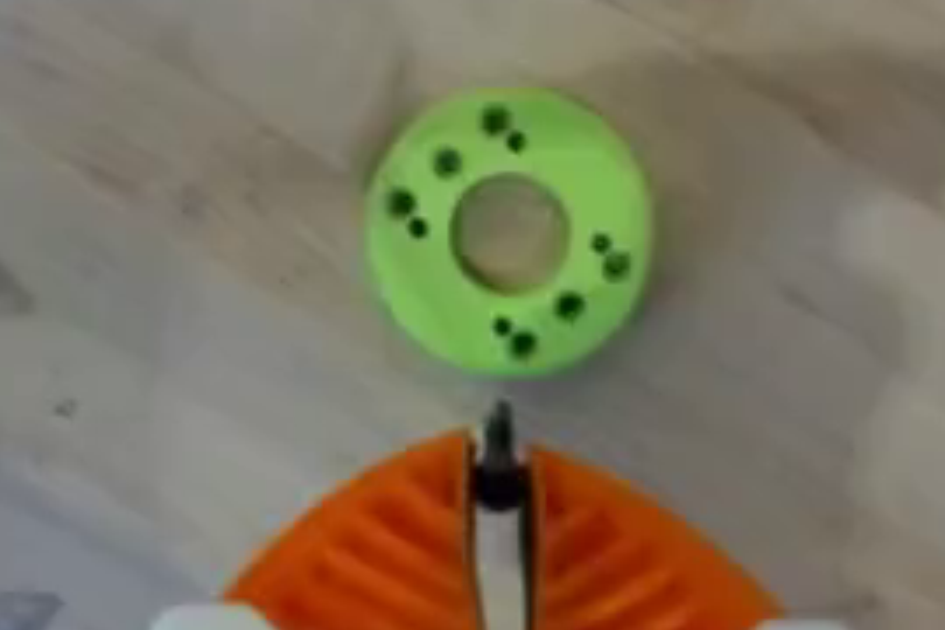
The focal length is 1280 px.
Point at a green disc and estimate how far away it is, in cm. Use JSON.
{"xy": [505, 229], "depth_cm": 41.4}
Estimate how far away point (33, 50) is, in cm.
40.7
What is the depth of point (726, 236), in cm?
41.2
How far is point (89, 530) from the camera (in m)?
0.445
